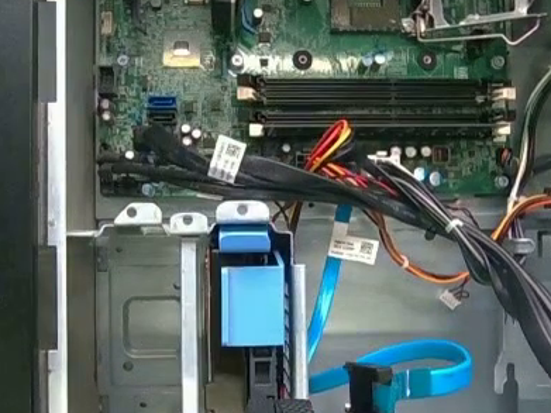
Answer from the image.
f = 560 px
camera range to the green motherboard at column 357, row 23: 34 cm
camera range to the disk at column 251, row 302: 19 cm
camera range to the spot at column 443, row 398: 35 cm
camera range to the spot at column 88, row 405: 29 cm
